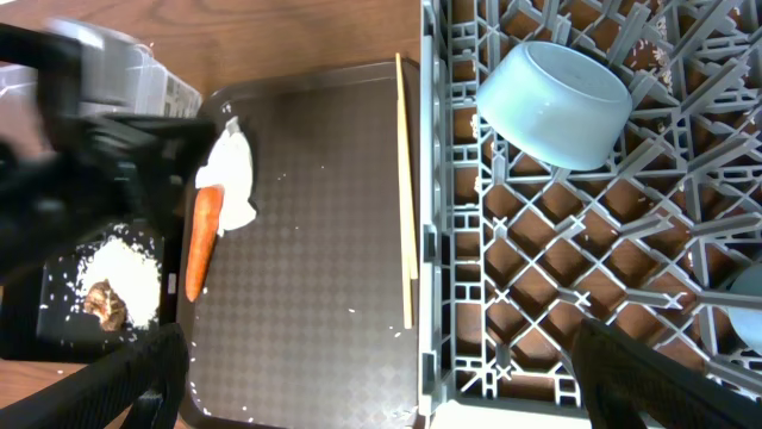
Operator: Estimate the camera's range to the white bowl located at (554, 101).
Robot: 26.0 cm.
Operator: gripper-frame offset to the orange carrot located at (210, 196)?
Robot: 19.8 cm left / 9.9 cm down / 34.6 cm forward.
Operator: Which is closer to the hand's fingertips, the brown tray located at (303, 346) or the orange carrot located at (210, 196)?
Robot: The brown tray.
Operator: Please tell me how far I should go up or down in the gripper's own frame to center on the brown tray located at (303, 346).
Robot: 23.1 cm down.
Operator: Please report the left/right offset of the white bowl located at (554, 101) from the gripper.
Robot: 11.8 cm right.
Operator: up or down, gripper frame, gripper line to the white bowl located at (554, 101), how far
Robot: 3.1 cm up.
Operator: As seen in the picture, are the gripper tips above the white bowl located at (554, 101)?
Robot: No.
